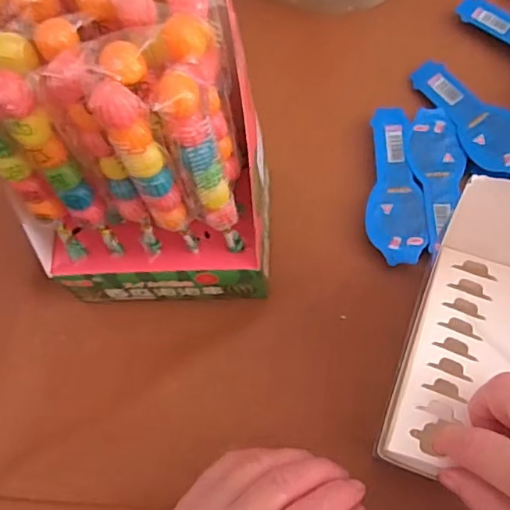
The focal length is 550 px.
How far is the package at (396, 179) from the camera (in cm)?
40.3
